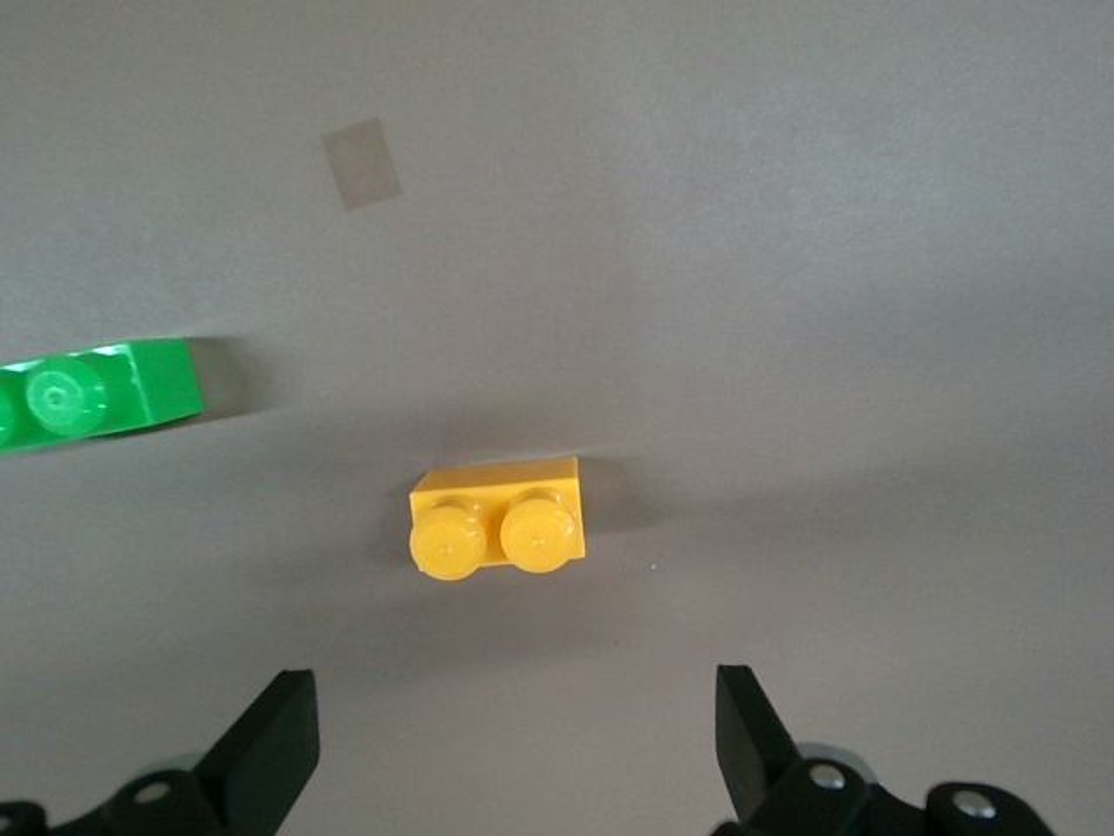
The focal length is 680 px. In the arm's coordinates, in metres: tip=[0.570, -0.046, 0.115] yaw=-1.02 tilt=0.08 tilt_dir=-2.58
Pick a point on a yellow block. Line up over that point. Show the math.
Yellow block: pixel (481, 514)
Going straight down, the gripper lands at: (532, 569)
Gap right in the picture ≈ -0.018 m
Gap up in the picture ≈ 0.017 m
Picture right, in the arm's axes = (cos(yaw), sin(yaw)) = (cos(-1.02), sin(-1.02)) = (0.523, -0.852)
Picture up, in the arm's axes = (-sin(yaw), cos(yaw)) = (0.852, 0.523)
Move = gap right · picture right + gap up · picture up = -0.018 · (0.523, -0.852) + 0.017 · (0.852, 0.523) = (0.005, 0.024) m
Goal = tip + move = (0.570, -0.046) + (0.005, 0.024) = (0.575, -0.022) m
Length of the move = √(0.005² + 0.024²) = 0.025 m
Lined up before the move (within 0.02 m)? 0.025 ≥ 0.02, so no
